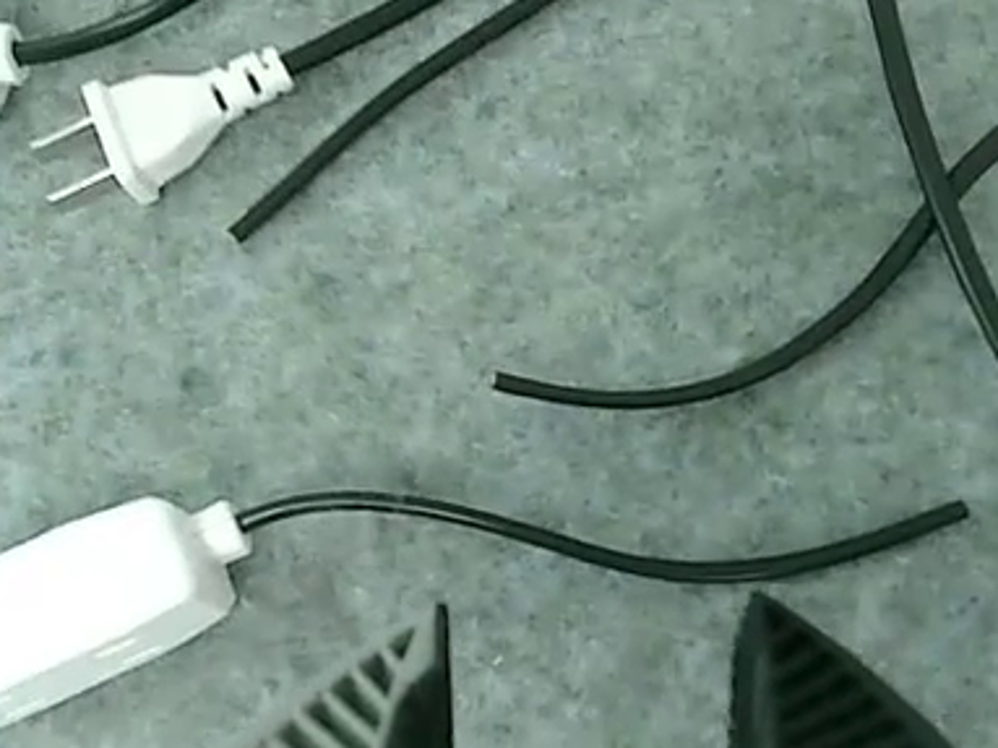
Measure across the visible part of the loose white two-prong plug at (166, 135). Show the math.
True span ≈ 2.0 cm
Edges: (155, 74), (175, 179)
Apparent span = √((175 − 155)² + (179 − 74)²) = 107 px
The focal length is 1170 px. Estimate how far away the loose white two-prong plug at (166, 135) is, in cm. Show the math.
Depth = focal length × true span / apparent span = 1170 × 2.0 / 107 = 21.9 cm
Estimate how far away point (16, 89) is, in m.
0.252
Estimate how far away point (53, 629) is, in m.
0.190
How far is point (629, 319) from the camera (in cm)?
22.5
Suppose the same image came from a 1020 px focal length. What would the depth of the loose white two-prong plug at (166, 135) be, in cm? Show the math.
Depth = focal length × true span / apparent span = 1020 × 2.0 / 107 = 19.1 cm
